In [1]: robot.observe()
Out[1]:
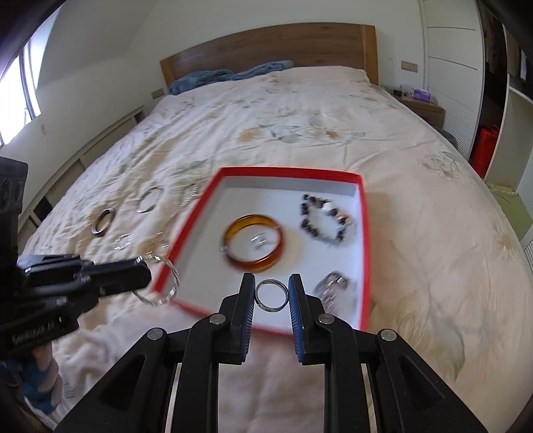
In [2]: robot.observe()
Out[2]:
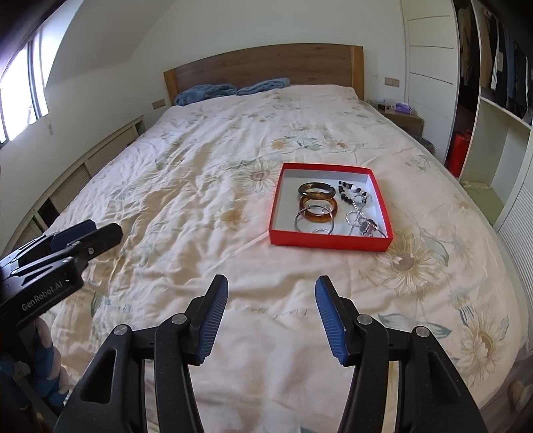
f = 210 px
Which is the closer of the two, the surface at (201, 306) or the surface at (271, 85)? The surface at (201, 306).
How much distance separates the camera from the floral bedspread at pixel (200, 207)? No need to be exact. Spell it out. Forty-six centimetres.
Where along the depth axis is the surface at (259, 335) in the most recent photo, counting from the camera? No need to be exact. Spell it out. Twenty-three centimetres.
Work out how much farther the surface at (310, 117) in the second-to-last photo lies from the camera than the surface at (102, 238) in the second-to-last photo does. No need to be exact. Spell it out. Twenty centimetres.
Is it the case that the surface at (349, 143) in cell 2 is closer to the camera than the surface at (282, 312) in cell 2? No.
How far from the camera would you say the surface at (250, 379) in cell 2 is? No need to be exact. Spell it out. Nineteen centimetres.
